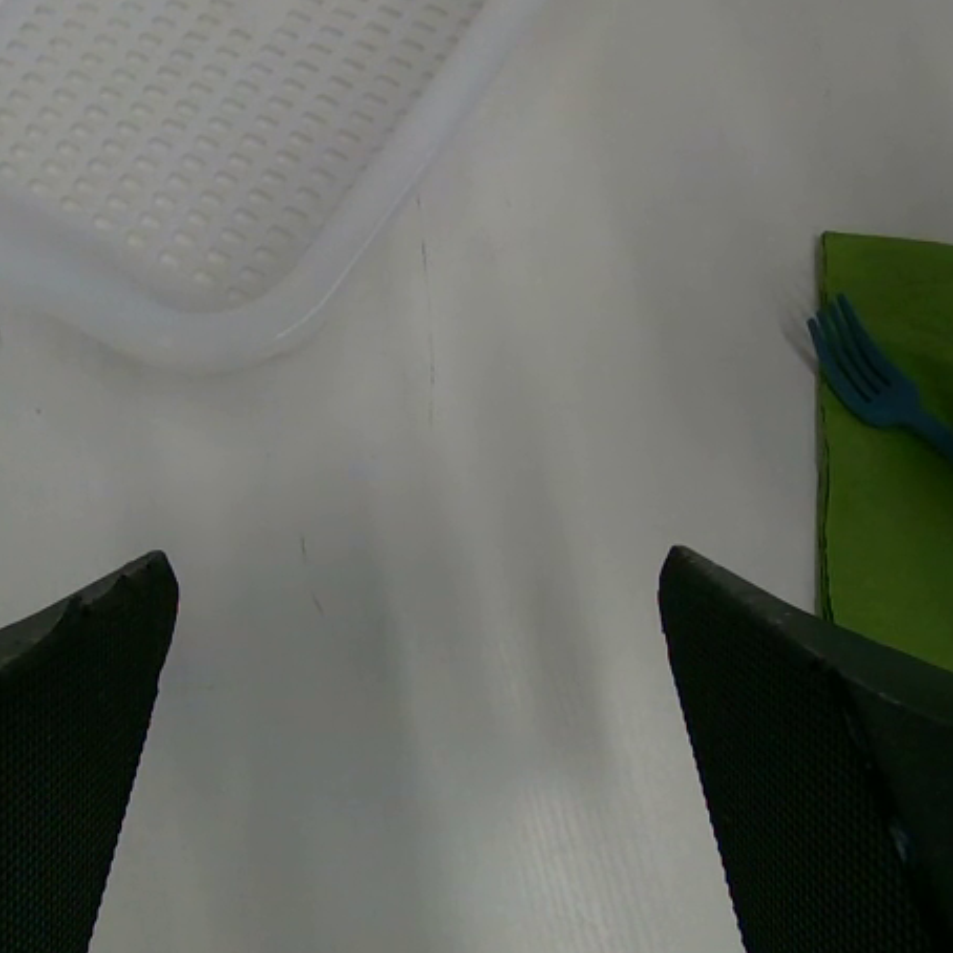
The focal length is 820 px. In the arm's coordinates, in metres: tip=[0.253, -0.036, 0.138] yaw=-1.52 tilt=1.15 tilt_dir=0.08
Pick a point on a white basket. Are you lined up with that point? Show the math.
White basket: pixel (156, 154)
Going straight down, the gripper lands at: (436, 614)
Gap right in the picture ~ -0.105 m
Gap up in the picture ~ 0.176 m
Picture right, in the arm's axes = (cos(yaw), sin(yaw)) = (cos(-1.52), sin(-1.52)) = (0.051, -0.999)
Picture up, in the arm's axes = (-sin(yaw), cos(yaw)) = (0.999, 0.051)
Move = gap right * picture right + gap up * picture up = -0.105 * (0.051, -0.999) + 0.176 * (0.999, 0.051) = (0.170, 0.114) m
Goal = tip + move = (0.253, -0.036) + (0.170, 0.114) = (0.423, 0.078) m
Distance to move = sqrt(0.170**2 + 0.114**2) = 0.205 m
Lined up (within 0.02 m)? 0.205 >= 0.02, so no
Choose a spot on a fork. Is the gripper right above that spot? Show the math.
Fork: pixel (861, 374)
Going straight down, the gripper lands at: (436, 614)
Gap right in the picture ~ 0.147 m
Gap up in the picture ~ 0.079 m
Picture right, in the arm's axes = (cos(yaw), sin(yaw)) = (cos(-1.52), sin(-1.52)) = (0.051, -0.999)
Picture up, in the arm's axes = (-sin(yaw), cos(yaw)) = (0.999, 0.051)
Move = gap right * picture right + gap up * picture up = 0.147 * (0.051, -0.999) + 0.079 * (0.999, 0.051) = (0.086, -0.143) m
Goal = tip + move = (0.253, -0.036) + (0.086, -0.143) = (0.339, -0.179) m
Distance to move = sqrt(0.086**2 + (-0.143)**2) = 0.167 m
Lined up (within 0.02 m)? 0.167 >= 0.02, so no
